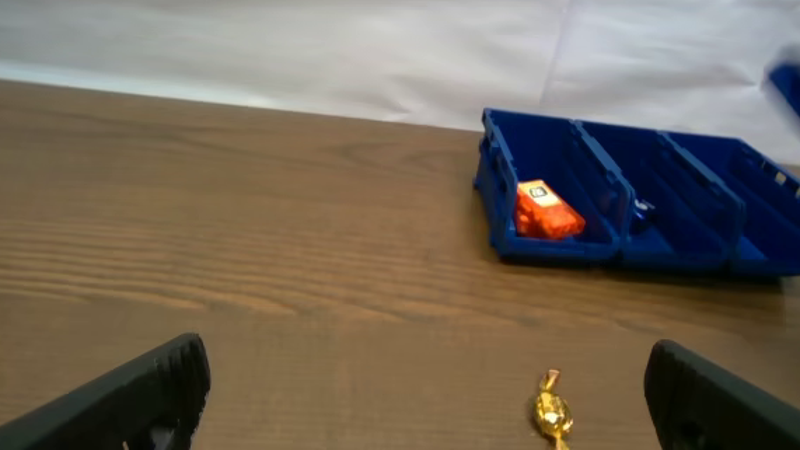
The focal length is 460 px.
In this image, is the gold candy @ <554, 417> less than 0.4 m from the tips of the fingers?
yes
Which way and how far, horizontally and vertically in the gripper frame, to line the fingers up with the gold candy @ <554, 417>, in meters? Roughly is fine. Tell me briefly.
Go 0.07 m to the right and 0.16 m down.
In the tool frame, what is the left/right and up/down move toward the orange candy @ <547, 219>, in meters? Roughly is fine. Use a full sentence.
Move the gripper 0.09 m to the right and 0.11 m down.
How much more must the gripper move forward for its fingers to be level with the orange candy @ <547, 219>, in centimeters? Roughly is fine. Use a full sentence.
Along the gripper's pointing direction, the orange candy @ <547, 219> lies ahead of the fingertips by 27 cm.
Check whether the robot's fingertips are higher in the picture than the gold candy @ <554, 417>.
Yes.
